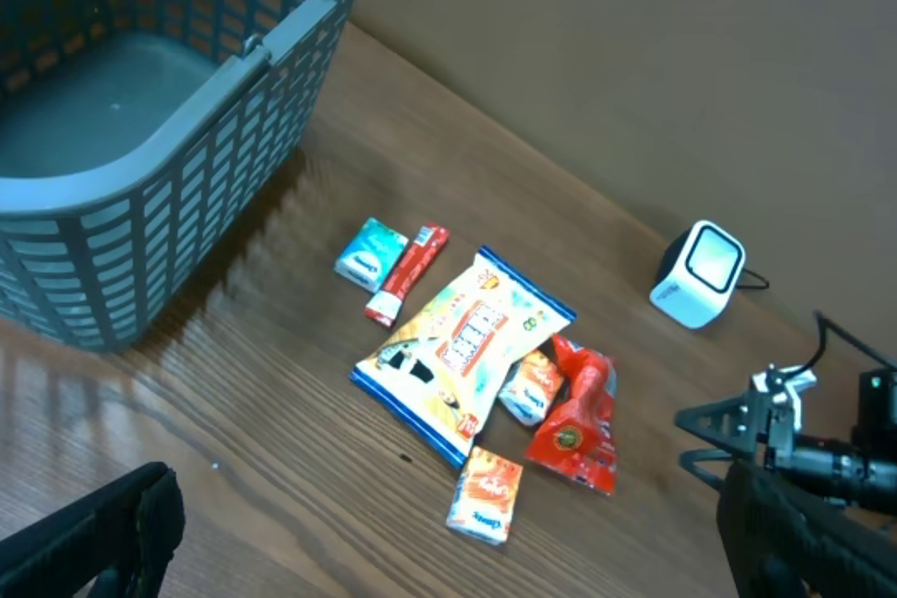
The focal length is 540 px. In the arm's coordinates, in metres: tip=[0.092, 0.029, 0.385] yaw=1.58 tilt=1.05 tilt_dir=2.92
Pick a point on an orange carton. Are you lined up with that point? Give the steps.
Orange carton: pixel (489, 484)
Where the gripper would land if lowered vertically: (257, 592)
Gap right in the image ≈ 0.188 m
Gap up in the image ≈ 0.094 m
Image right, in the arm's axes = (cos(yaw), sin(yaw)) = (cos(1.58), sin(1.58)) = (-0.009, 1.000)
Image up, in the arm's axes = (-sin(yaw), cos(yaw)) = (-1.000, -0.009)
Move = gap right · image right + gap up · image up = 0.188 · (-0.009, 1.000) + 0.094 · (-1.000, -0.009) = (-0.096, 0.187) m
Goal = tip + move = (0.092, 0.029) + (-0.096, 0.187) = (-0.004, 0.216) m
Length of the move = √((-0.096)² + 0.187²) = 0.210 m
Lined up (within 0.02 m)? 0.210 ≥ 0.02, so no
